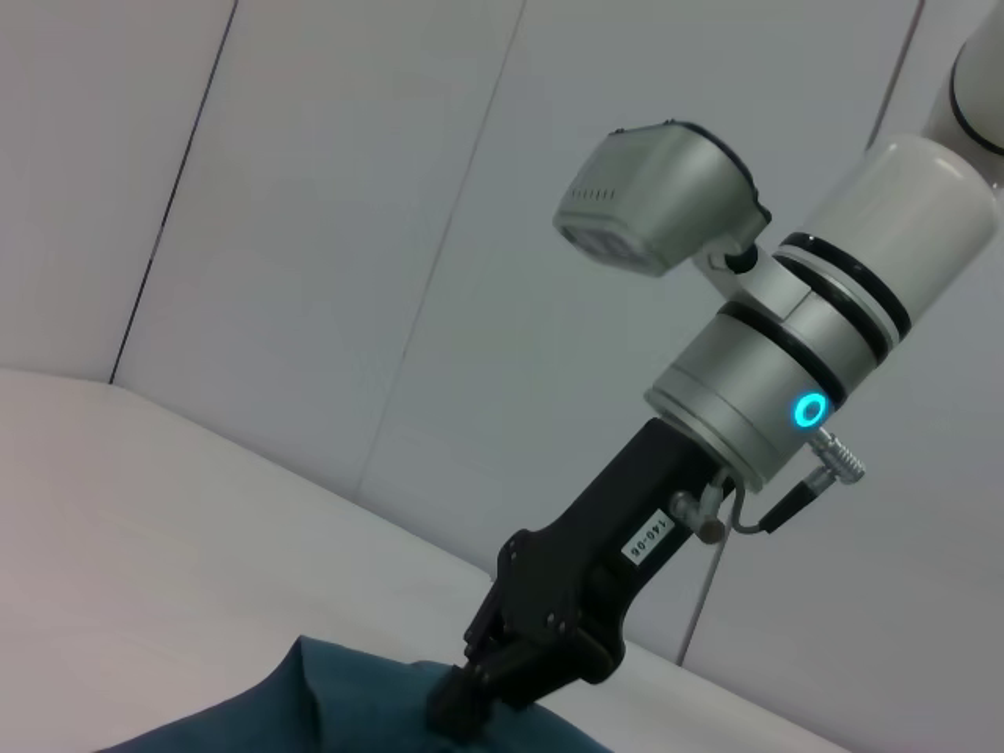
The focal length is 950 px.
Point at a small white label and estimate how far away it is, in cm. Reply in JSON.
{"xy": [653, 532], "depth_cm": 41.2}
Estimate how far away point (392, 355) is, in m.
1.052
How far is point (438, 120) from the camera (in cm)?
105.6
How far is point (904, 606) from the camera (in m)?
0.797
